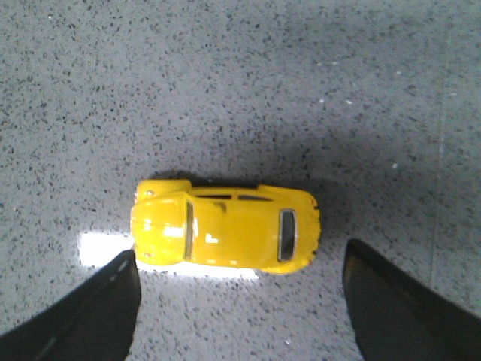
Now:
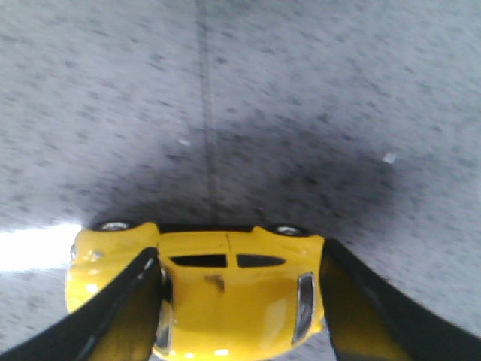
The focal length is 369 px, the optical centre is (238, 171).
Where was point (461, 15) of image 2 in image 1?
out of view
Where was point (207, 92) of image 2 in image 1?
[441, 114]
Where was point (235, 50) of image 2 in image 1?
[466, 87]
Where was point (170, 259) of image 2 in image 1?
moved
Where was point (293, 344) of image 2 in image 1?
moved
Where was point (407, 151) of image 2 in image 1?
out of view
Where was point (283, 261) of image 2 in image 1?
moved
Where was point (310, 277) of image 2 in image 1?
moved
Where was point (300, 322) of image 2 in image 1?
moved
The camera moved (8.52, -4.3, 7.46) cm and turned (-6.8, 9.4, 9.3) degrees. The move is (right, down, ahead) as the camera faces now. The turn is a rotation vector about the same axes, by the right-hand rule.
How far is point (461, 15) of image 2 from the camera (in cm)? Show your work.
Match in image 1: out of view, so can't triangulate
Estimated depth ≈ 16.2 cm
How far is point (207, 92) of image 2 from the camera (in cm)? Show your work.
Match in image 1: (441, 114)
Lens distortion: small
With the camera's turn undone = (441, 114) rotated by (6.8, -9.4, -9.3) degrees = (358, 48)
Shift in x = 358 − 207 = 151 px
Pixels from centre = 358 − 238 = 120 px
Depth = (focal length × move right − pixels from centre × move ahead) / shift = (369 × 8.52 − 120 × 7.46) / 151 = (3143.88 − 895.2) / 151 = 2248.68 / 151 = 14.9 cm
